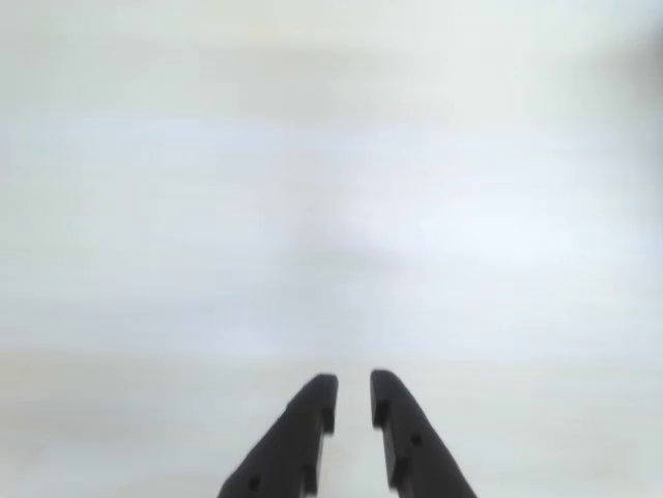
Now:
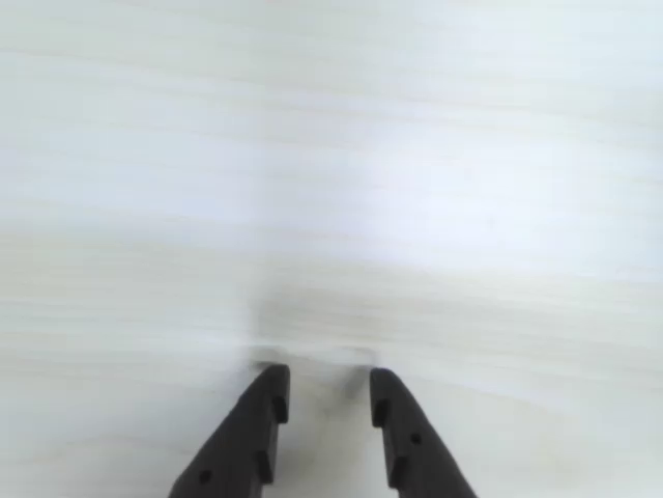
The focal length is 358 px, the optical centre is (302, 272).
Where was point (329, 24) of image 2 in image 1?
[303, 206]
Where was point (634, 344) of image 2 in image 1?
[549, 431]
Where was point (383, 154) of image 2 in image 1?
[347, 295]
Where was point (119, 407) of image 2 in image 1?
out of view
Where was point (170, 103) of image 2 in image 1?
[191, 267]
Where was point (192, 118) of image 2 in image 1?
[207, 277]
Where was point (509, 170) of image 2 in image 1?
[439, 303]
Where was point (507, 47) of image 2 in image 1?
[431, 215]
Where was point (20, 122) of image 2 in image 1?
[79, 285]
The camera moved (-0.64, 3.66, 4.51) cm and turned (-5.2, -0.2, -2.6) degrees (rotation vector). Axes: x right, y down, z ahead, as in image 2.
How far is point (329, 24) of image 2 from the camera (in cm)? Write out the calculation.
Same point in image 1: (303, 206)
Lens distortion: small
Without the rotation = (303, 206) rotated by (5.2, 0.2, 2.6) degrees = (308, 172)
Shift in y = 172 − 24 = 148 px
Pixels from centre = 172 − 272 = -100 px
Depth = (focal length × move down − pixels from centre × move ahead) ÷ shift = (358 × 3.66 − (-100) × 4.51) ÷ 148 = (1310.28 − (-451)) ÷ 148 = 1761.28 ÷ 148 = 11.9 cm
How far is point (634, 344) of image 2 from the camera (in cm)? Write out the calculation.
Same point in image 1: (549, 431)
Lens distortion: small
Without the rotation = (549, 431) rotated by (5.2, 0.2, 2.6) degrees = (535, 404)
Shift in x = 535 − 634 = -99 px
Pixels from centre = 535 − 302 = 233 px
Depth = (focal length × move right − pixels from centre × move ahead) ÷ shift = (358 × (-0.64) − 233 × 4.51) ÷ (-99) = (-229.12 − 1050.83) ÷ (-99) = -1279.95 ÷ (-99) = 12.9 cm
